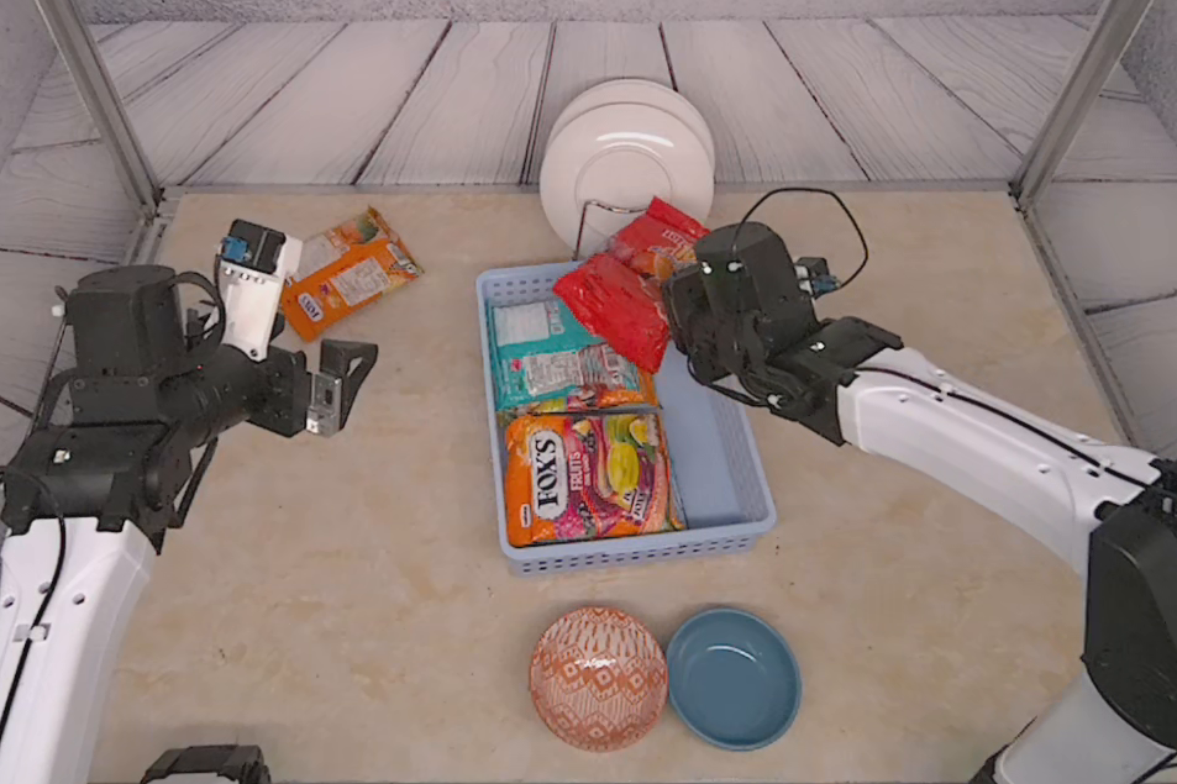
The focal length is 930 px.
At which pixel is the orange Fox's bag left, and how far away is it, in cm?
(571, 475), 89.5 cm
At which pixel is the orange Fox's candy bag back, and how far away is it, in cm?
(347, 264), 113.0 cm
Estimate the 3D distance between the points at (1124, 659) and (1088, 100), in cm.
84.8
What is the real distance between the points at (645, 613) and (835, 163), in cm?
65.9
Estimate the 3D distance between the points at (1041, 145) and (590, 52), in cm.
60.2
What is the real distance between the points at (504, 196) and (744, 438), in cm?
49.0
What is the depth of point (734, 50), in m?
1.101
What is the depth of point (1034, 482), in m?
0.507
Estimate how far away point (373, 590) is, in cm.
89.8
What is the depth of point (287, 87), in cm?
114.6
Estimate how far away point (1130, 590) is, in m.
0.447
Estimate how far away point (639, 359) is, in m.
0.876
